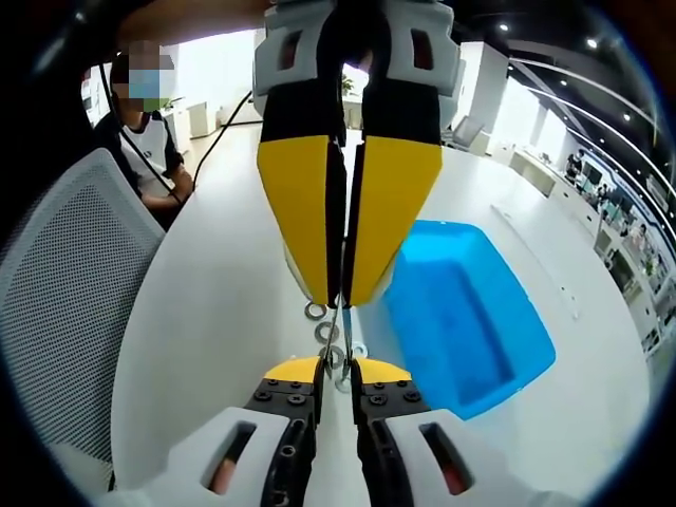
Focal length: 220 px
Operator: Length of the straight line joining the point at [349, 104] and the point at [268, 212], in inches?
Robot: approximately 80.5 in
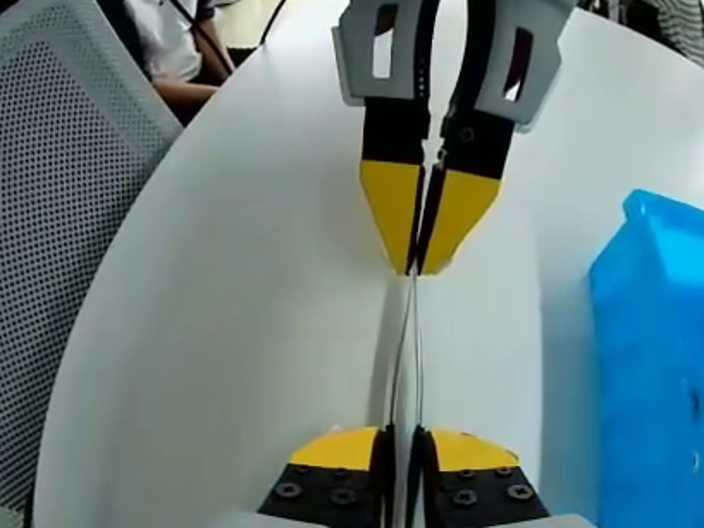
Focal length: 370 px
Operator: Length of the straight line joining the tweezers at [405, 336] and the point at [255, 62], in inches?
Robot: approximately 10.4 in
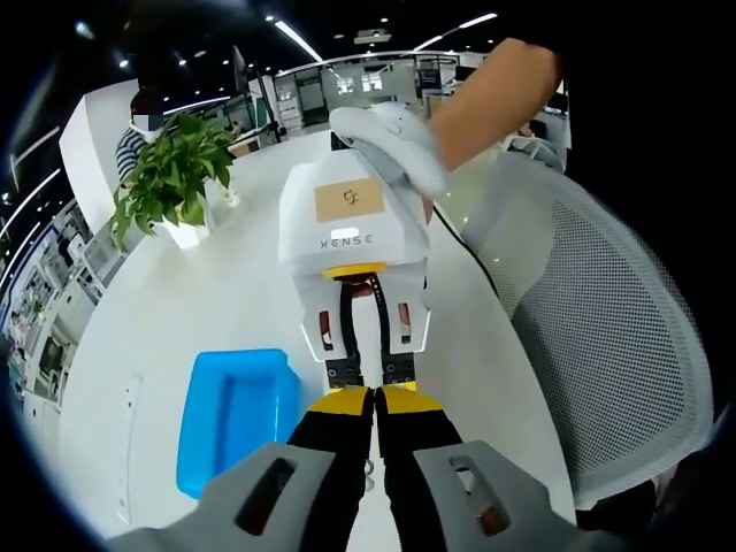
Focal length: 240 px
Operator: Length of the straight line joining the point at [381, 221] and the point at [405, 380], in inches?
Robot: approximately 4.5 in
